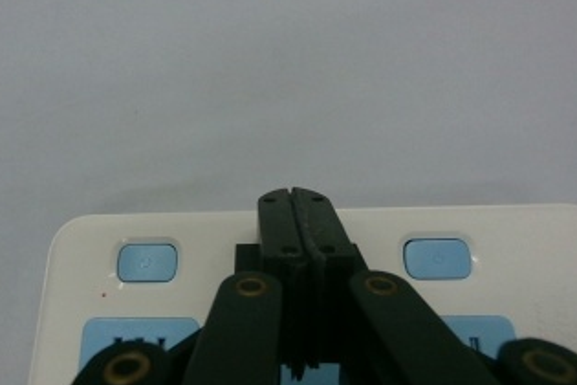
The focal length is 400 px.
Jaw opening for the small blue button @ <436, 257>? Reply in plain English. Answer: Side to side, the width of the small blue button @ <436, 257> is about 1 centimeter.
